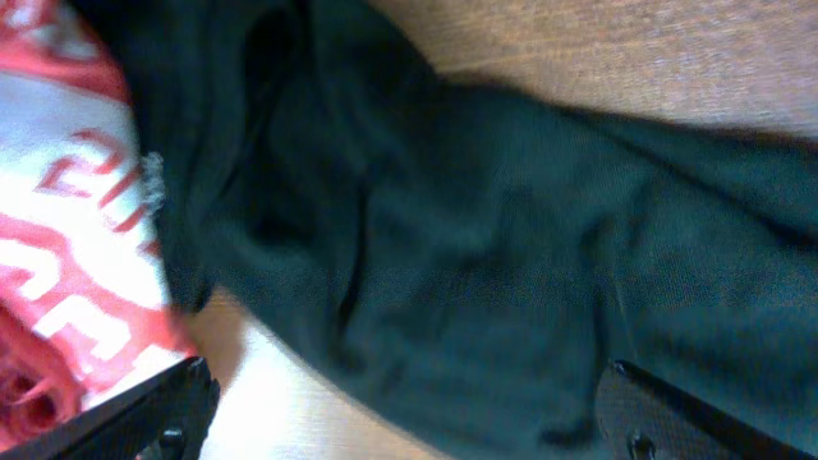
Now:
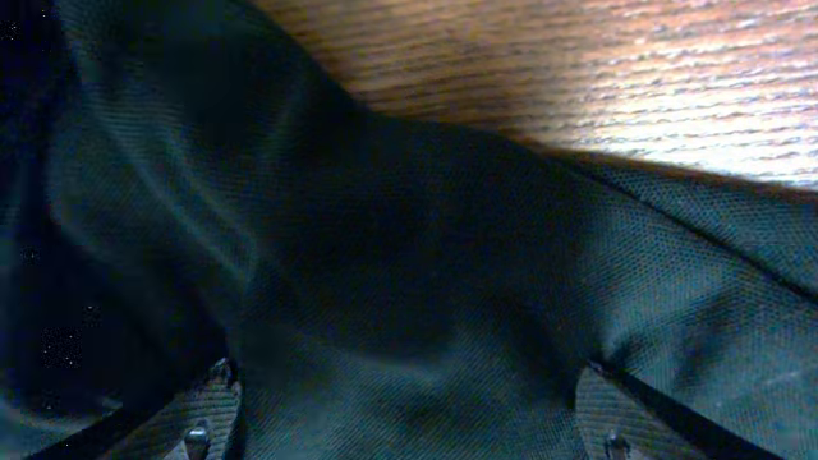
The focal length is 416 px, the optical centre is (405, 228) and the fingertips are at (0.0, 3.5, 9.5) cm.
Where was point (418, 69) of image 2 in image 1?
[475, 59]
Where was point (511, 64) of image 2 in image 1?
[526, 55]
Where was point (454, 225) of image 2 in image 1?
[489, 144]
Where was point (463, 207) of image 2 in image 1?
[493, 135]
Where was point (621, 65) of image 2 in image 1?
[587, 57]
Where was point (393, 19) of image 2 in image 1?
[463, 33]
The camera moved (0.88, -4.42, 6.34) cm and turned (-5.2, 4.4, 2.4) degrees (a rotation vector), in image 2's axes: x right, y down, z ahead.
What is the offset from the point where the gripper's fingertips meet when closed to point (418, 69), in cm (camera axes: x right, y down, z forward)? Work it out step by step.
Match in image 1: (475, 59)
Lens distortion: small
Corrected for the turn = (475, 59) rotated by (5.2, -4.4, -2.4) degrees = (437, 13)
Shift in y = 13 - 69 = -56 px
Pixels from centre = 13 - 228 = -215 px
Depth = (focal length × move down - pixels from centre × move ahead) / shift = (416 × (-4.42) - (-215) × 6.34) / (-56) = (-1838.72 - (-1363.1)) / (-56) = -475.62 / (-56) = 8.5 cm
Right of the camera = (x - centre x) × depth / focal length = (418 - 405) × 8.5 / 416 = 0.3 cm
Down from the camera = (y - centre y) × depth / focal length = (69 - 228) × 8.5 / 416 = -3.2 cm
From the fingertips = (right, down, depth) - fingertips = (0.3, -3.2, 8.5) - (0.0, 3.5, 9.5) = (0.3, -6.7, -1.0) cm
Would closing now pinch that exact spot? no
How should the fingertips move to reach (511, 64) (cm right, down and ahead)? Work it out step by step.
Match in image 1: (526, 55)
Lens distortion: small
Corrected for the turn = (526, 55) rotated by (5.2, -4.4, -2.4) degrees = (488, 8)
Shift in y = 8 - 64 = -56 px
Pixels from centre = 8 - 228 = -220 px
Depth = (focal length × move down - pixels from centre × move ahead) / shift = (416 × (-4.42) - (-220) × 6.34) / (-56) = (-1838.72 - (-1394.8)) / (-56) = -443.92 / (-56) = 7.9 cm
Right of the camera = (x - centre x) × depth / focal length = (511 - 405) × 7.9 / 416 = 2.0 cm
Down from the camera = (y - centre y) × depth / focal length = (64 - 228) × 7.9 / 416 = -3.1 cm
From the fingertips = (right, down, depth) - fingertips = (2.0, -3.1, 7.9) - (0.0, 3.5, 9.5) = (2.0, -6.6, -1.6) cm
Would closing now pinch that exact spot? no
